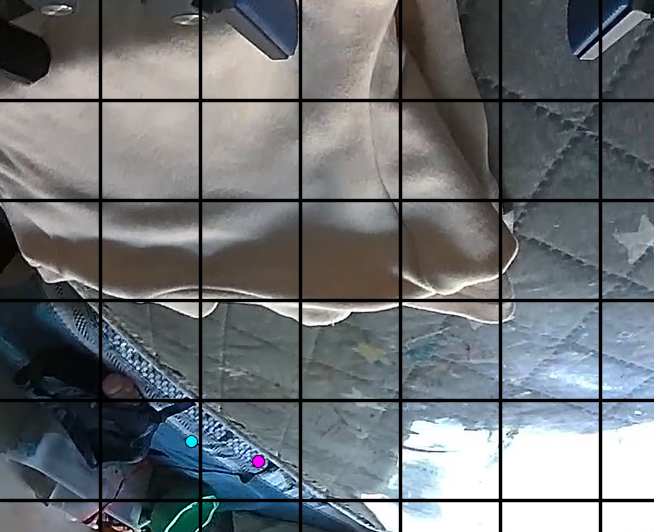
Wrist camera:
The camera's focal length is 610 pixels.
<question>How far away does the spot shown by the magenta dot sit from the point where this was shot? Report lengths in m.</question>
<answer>1.600m</answer>
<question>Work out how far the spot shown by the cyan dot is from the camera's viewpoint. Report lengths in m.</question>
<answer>1.567m</answer>
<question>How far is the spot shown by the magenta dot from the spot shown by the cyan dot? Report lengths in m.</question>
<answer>0.191m</answer>
